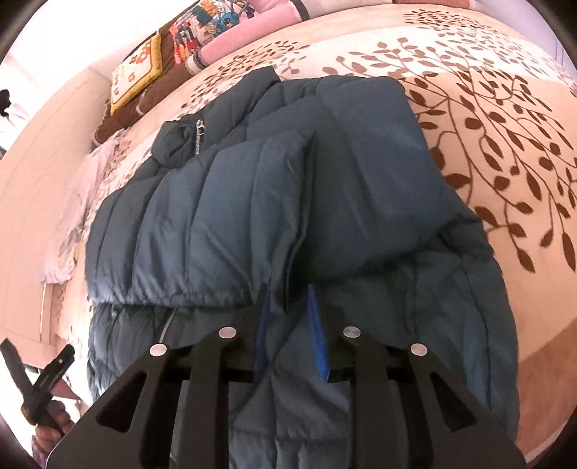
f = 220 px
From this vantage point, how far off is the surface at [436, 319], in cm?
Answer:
10.1 centimeters.
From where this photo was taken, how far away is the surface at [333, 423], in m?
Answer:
0.086 meters.
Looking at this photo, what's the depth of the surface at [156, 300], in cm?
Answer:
18.5 centimeters.
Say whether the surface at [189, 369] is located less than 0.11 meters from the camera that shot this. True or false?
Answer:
True.
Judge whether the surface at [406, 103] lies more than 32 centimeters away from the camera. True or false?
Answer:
False.
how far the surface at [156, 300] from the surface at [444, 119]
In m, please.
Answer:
0.346 meters.
